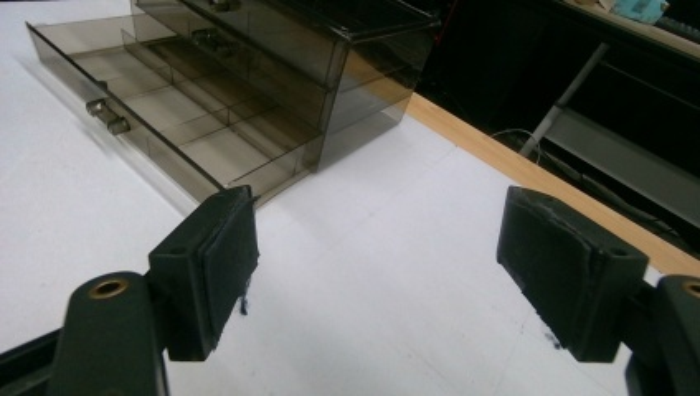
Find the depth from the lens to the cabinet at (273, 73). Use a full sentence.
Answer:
The z-distance from the camera to the cabinet at (273, 73) is 0.250 m.
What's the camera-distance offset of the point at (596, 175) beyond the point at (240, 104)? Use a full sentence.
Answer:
Relative to the camera, the point at (596, 175) is deeper than the point at (240, 104) by 1.138 m.
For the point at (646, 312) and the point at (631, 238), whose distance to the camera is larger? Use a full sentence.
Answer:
In this photo, of the point at (646, 312) and the point at (631, 238), the more distant one is the point at (631, 238).
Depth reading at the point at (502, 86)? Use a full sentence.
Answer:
The point at (502, 86) sits 1.498 m from the camera.
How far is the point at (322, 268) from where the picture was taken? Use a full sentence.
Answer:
The photo places the point at (322, 268) at a depth of 0.213 m.
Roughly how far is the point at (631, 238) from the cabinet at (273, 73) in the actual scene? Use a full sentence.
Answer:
The distance of the point at (631, 238) from the cabinet at (273, 73) is about 0.366 m.
